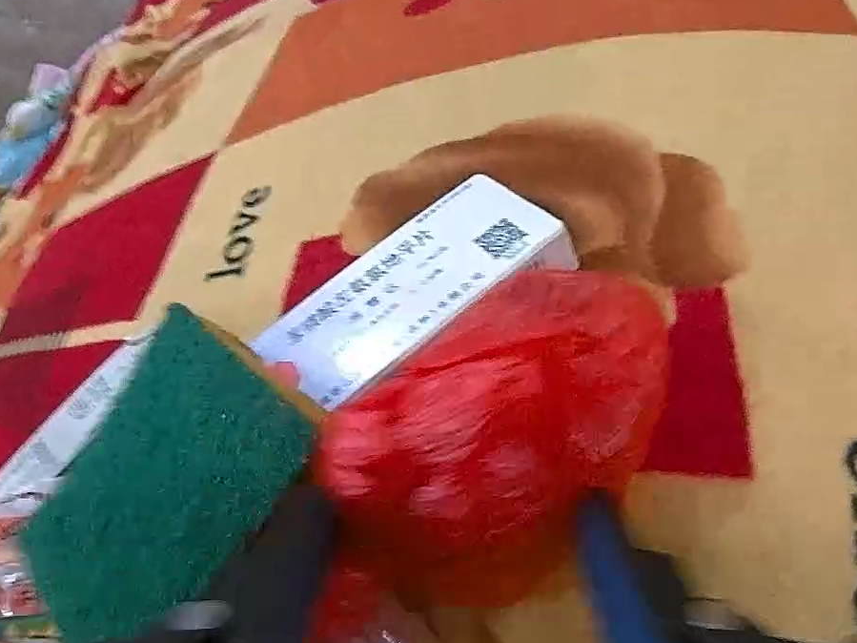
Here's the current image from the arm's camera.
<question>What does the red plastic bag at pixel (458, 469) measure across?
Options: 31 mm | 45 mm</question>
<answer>45 mm</answer>
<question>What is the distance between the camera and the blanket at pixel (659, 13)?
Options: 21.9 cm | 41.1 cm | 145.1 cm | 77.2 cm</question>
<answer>21.9 cm</answer>
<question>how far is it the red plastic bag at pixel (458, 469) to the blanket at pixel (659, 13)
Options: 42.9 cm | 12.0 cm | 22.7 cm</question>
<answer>22.7 cm</answer>
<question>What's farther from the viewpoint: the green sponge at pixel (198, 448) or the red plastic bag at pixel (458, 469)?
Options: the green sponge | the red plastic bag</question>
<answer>the green sponge</answer>
